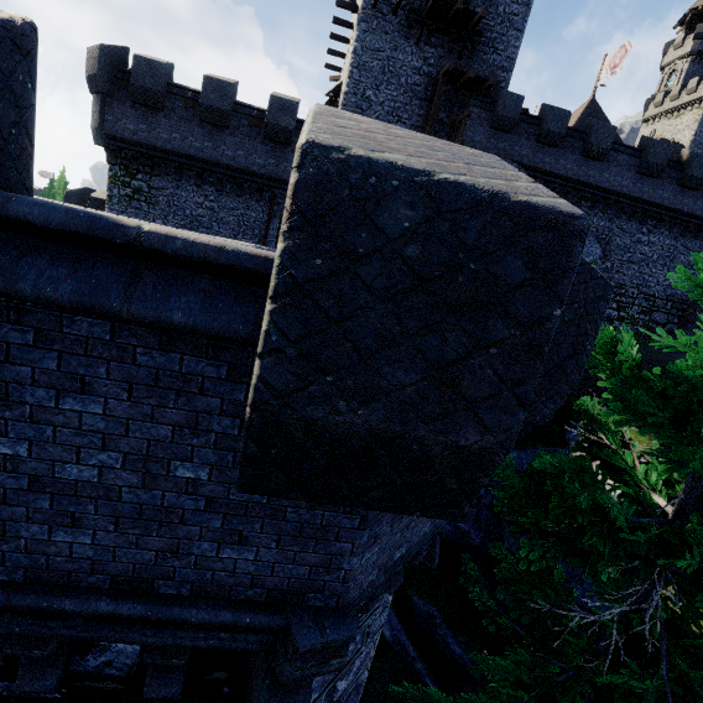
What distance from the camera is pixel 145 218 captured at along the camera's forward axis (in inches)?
777

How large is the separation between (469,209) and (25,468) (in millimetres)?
2971

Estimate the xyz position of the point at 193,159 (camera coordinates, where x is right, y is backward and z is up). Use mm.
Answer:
(-7657, -19059, 9257)

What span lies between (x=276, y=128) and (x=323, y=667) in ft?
68.1

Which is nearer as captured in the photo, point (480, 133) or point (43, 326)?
point (43, 326)

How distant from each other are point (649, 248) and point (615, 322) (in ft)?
16.7

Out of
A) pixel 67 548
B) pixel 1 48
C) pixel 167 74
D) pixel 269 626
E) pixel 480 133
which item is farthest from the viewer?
pixel 480 133

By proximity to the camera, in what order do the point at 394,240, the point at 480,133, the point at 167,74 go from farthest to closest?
the point at 480,133 > the point at 167,74 > the point at 394,240

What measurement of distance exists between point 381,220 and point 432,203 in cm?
23

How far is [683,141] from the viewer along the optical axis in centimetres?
5709

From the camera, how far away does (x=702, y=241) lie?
2761 cm

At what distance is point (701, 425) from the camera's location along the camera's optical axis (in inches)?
171

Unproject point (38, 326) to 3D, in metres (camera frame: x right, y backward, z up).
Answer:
(-1.81, -2.21, 0.14)

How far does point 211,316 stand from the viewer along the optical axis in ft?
7.21

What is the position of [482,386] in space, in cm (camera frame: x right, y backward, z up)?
(63, -195, -17)

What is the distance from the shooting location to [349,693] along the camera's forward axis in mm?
5721

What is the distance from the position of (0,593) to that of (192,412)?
1.78 metres

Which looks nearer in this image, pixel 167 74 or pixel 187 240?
pixel 187 240

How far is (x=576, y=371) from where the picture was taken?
4.81 metres

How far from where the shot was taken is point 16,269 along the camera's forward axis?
2.02 metres

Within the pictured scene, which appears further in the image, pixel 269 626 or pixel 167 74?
pixel 167 74

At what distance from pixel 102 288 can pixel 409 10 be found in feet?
93.5

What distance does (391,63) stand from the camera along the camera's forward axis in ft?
78.4
